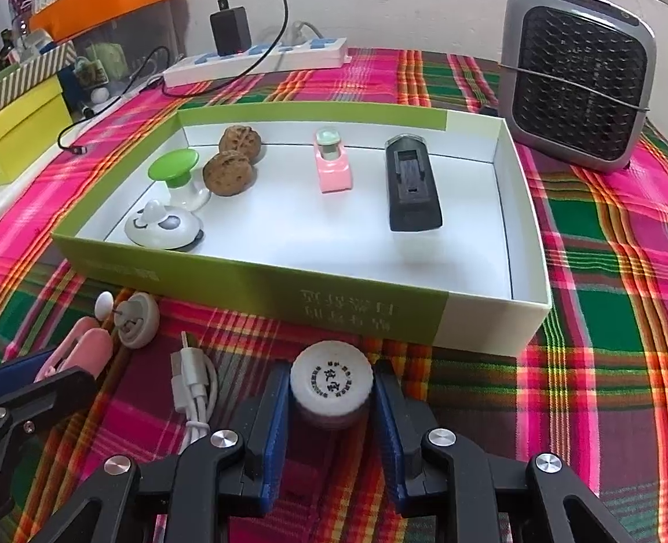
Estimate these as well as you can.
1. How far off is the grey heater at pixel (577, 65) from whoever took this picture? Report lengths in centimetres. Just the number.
16.6
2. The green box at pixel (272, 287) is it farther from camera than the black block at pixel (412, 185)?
No
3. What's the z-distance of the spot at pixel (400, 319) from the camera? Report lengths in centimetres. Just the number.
12.5
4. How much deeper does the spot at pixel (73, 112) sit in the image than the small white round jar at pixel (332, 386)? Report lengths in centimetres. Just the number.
34.8
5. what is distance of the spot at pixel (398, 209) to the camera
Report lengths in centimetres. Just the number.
16.9
